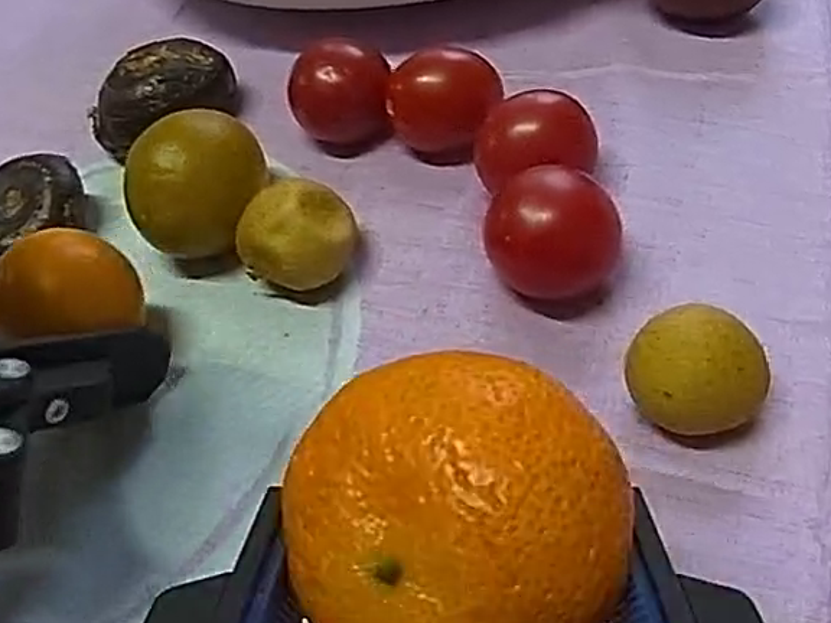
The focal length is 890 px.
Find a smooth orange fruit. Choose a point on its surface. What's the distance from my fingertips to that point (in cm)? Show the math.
Where the fingertips would meet: pixel (464, 531), depth ≈ 12.9 cm
Smooth orange fruit: pixel (455, 499), depth ≈ 9.6 cm
Ahead = object depth − fingertip depth = 9.6 − 12.9 = -3.3 cm
Right of the fingertips ≈ -0.1 cm
Down from the fingertips ≈ -1.3 cm
Total distance = √(ahead² + right² + down²) = √((-3.3)² + (-0.1)² + (-1.3)²) = 3.5 cm
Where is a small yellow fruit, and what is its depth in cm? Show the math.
Location: (696, 362)
Edge pixels: (630, 393), (764, 349)
Size in pixels = √((764 − 630)² + (393 − 349)²) = 141 px
Actual size ≈ 2.7 cm
Depth = focal length × actual size ÷ size in pixels = 890 × 2.7 ÷ 141 = 17.0 cm
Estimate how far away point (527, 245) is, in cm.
18.7
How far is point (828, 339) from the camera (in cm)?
17.9
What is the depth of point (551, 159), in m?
0.21
